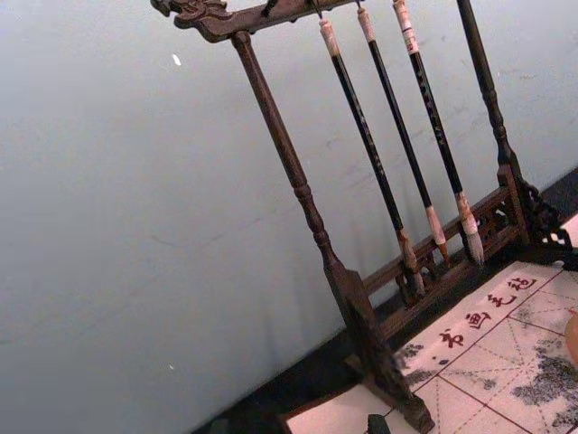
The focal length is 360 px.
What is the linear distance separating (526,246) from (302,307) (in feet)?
0.803

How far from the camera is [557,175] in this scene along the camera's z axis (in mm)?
554

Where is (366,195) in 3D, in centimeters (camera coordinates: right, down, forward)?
(9.3, -1.9, 43.9)

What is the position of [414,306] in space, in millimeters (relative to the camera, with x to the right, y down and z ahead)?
(103, 78, 293)

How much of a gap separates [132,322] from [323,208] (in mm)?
239

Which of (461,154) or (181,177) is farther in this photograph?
(461,154)

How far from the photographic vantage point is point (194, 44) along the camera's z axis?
344 millimetres

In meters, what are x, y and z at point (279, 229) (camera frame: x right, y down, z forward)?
(-0.012, 0.020, 0.402)

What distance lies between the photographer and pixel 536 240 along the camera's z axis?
338 mm

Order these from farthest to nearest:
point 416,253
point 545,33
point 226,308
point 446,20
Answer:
1. point 545,33
2. point 446,20
3. point 226,308
4. point 416,253

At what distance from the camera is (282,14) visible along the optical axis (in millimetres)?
242

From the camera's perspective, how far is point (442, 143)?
0.294m

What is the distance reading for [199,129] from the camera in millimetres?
357

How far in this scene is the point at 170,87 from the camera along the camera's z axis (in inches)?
13.45

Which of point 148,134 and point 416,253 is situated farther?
point 148,134

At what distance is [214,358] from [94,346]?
123 mm

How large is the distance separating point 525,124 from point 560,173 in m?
0.114

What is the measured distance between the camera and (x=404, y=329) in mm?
306

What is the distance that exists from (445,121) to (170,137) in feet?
1.134

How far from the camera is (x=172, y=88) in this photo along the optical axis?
0.342 meters

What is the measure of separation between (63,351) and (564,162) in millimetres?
720

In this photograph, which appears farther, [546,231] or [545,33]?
[545,33]

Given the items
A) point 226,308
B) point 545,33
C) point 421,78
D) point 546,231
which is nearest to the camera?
point 421,78
